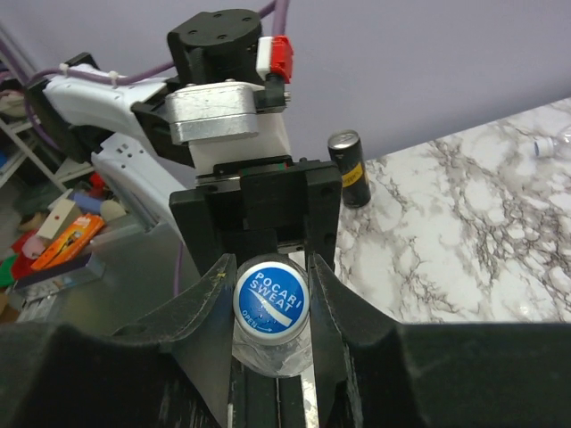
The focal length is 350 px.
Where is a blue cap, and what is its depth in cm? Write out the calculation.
Position in the image: (270, 293)
Edge pixels: (271, 261), (271, 343)
Size in the image = 343 - 261 = 82 px
Actual size ≈ 2.9 cm
Distance = focal length * actual size / size in the image = 350 * 2.9 / 82 = 12.4 cm
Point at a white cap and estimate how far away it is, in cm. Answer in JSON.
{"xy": [544, 144], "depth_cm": 58.7}
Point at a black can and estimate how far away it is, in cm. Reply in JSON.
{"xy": [343, 144], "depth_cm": 57.7}
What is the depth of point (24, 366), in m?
0.032
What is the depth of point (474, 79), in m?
0.702
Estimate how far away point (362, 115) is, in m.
0.734
